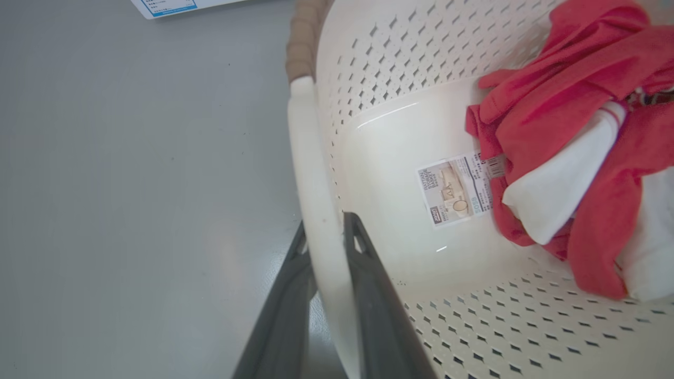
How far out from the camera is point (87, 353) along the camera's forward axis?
0.35 meters

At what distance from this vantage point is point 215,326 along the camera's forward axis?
36.2cm

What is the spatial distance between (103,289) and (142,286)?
59 millimetres

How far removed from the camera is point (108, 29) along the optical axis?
1.294ft

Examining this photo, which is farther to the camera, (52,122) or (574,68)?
(52,122)

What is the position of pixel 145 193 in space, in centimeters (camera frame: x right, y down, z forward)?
(-28.9, 1.9, 38.0)

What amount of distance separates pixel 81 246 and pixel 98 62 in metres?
0.29

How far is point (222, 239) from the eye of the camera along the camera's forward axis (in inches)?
14.25

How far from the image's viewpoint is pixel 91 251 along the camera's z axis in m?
0.36

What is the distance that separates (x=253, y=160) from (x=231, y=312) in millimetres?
216

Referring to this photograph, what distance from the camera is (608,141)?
0.511 ft

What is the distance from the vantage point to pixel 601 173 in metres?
0.16

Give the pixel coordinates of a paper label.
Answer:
[455,190]

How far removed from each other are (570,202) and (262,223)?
1.039ft

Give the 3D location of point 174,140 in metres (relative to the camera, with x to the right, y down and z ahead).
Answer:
(-0.243, -0.062, 0.381)

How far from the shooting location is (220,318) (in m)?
0.36

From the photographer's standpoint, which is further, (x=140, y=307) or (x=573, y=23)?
(x=140, y=307)
